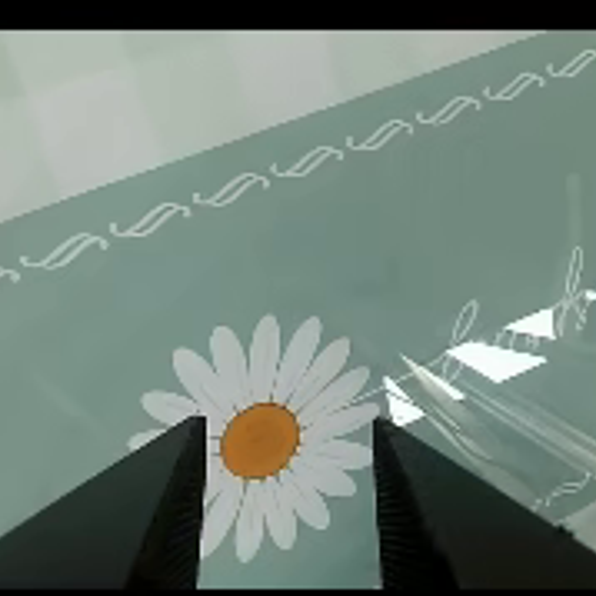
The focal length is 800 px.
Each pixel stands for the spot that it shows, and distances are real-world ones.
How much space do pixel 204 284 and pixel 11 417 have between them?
0.091 m

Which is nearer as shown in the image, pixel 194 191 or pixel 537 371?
pixel 194 191

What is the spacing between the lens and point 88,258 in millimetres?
301

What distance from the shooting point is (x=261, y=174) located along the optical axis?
32.0 cm

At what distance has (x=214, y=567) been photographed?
0.362m

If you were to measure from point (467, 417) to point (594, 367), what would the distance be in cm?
8.0

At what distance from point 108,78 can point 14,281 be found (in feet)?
0.266

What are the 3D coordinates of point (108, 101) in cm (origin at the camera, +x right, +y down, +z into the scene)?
(-6.8, -7.0, 28.9)

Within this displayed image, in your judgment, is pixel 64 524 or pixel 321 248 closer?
pixel 64 524

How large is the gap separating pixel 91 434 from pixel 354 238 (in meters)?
0.136

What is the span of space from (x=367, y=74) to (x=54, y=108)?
4.87 inches

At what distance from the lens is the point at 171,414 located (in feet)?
1.090

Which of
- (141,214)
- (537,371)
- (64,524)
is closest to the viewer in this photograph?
(64,524)

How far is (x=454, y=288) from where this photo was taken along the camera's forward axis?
14.66 inches

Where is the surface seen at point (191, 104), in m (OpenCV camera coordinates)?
(-0.040, -0.072, 0.301)

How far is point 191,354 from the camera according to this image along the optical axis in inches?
12.94

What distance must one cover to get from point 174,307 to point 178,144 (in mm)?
64

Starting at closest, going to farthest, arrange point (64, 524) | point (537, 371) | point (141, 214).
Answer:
1. point (64, 524)
2. point (141, 214)
3. point (537, 371)

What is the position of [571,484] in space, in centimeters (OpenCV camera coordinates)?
(15.2, 10.4, 44.1)

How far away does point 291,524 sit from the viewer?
14.66 inches

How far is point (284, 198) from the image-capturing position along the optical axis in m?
0.326

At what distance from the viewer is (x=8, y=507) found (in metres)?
0.318

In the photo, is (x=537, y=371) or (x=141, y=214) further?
(x=537, y=371)
